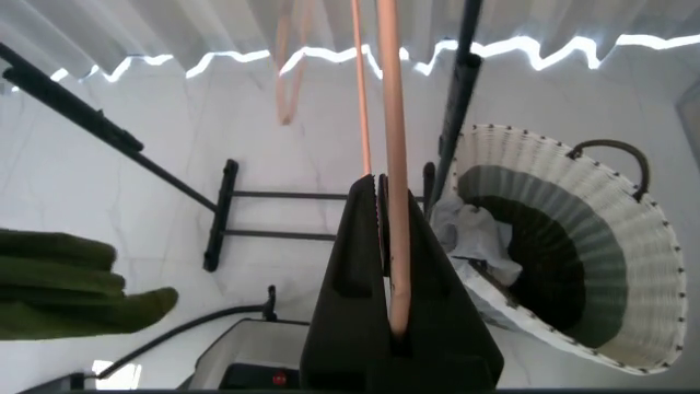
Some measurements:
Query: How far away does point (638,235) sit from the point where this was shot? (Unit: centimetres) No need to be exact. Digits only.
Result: 69
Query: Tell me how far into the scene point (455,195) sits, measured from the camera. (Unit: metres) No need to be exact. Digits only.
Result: 0.71
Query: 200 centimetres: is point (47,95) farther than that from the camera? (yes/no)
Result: no
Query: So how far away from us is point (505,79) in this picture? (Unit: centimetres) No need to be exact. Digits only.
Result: 125
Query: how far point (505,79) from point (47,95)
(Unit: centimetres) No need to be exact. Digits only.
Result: 129
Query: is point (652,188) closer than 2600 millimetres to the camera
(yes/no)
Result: yes
